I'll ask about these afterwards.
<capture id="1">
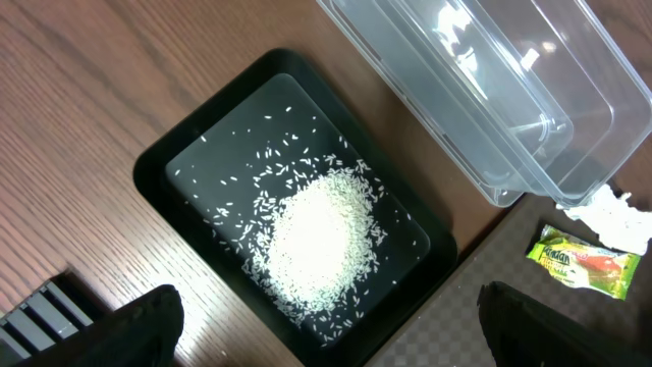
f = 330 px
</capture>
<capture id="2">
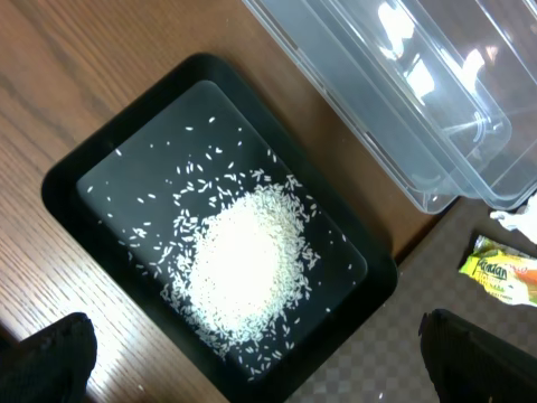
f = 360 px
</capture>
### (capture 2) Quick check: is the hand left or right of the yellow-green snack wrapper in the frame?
Left.

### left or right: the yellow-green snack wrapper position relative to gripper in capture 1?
Right.

